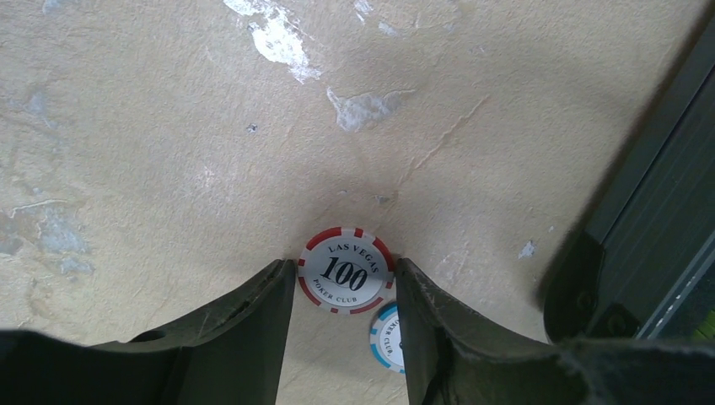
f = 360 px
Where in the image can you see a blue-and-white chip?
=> (384, 336)
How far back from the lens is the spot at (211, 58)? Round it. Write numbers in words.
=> Twelve centimetres.
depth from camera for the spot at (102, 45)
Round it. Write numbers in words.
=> Twelve centimetres.
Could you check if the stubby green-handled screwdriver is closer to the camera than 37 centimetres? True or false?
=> Stubby green-handled screwdriver not found.
